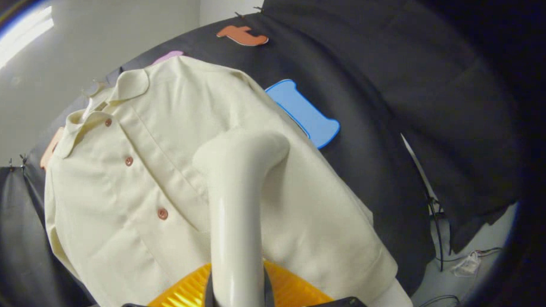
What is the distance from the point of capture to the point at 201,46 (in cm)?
75.2

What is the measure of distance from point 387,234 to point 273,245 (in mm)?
581

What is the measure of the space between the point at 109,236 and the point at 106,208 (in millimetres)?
42

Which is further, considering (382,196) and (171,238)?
(382,196)

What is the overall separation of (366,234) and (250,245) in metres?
0.14

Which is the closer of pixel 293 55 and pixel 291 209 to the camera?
pixel 291 209

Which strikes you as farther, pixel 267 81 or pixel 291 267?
pixel 267 81

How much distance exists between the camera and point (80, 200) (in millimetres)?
168

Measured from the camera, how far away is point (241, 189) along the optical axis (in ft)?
0.42

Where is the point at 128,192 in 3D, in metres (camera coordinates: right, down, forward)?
(-0.175, 0.049, 0.186)

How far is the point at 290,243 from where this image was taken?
0.18 m

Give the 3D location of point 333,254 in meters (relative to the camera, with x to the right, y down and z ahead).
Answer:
(0.068, 0.116, 0.170)

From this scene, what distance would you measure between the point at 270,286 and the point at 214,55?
0.90m

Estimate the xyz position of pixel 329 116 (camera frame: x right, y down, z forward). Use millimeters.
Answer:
(203, -154, 670)

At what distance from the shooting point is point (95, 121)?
21.7 cm

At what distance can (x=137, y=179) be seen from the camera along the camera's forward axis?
0.19 meters

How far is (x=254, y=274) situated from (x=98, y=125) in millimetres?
329

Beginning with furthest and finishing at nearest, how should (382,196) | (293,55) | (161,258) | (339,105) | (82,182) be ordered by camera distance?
(293,55) → (339,105) → (382,196) → (82,182) → (161,258)

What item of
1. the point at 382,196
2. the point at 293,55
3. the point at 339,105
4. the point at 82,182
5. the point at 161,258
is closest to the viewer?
the point at 161,258

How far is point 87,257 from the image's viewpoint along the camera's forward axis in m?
0.13

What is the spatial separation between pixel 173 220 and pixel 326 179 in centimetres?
17.3

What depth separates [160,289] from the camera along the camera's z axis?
0.441 feet

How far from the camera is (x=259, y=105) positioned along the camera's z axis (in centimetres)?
24.6
